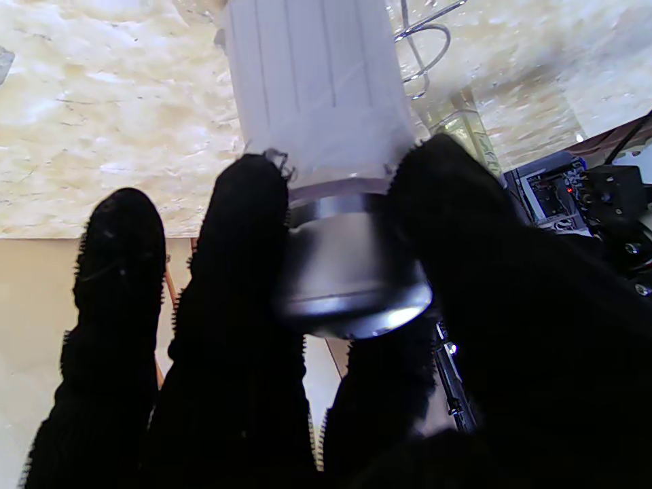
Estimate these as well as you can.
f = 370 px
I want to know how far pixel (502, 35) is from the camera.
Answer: 32.0 cm
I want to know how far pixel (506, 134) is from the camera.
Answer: 58.2 cm
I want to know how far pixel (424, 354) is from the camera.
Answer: 11.1 cm
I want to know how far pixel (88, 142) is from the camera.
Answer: 26.3 cm
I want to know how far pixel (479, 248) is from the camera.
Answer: 7.1 cm
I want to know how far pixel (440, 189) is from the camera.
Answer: 7.8 cm
